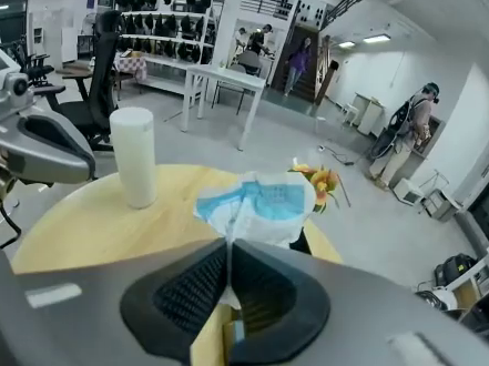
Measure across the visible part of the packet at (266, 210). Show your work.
Physical size: about 8.8 cm
Opposite edges: (193, 210), (313, 210)
Size in the image = 313 - 193 = 120 px
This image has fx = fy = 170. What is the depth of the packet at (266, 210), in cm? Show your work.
Depth = focal length * physical size / size in the image = 170 * 8.8 / 120 = 12.5 cm
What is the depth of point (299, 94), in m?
4.660
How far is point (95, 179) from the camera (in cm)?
105.6
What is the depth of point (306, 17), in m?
3.805
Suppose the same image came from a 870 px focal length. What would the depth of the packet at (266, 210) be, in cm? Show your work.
Depth = focal length * physical size / size in the image = 870 * 8.8 / 120 = 63.8 cm
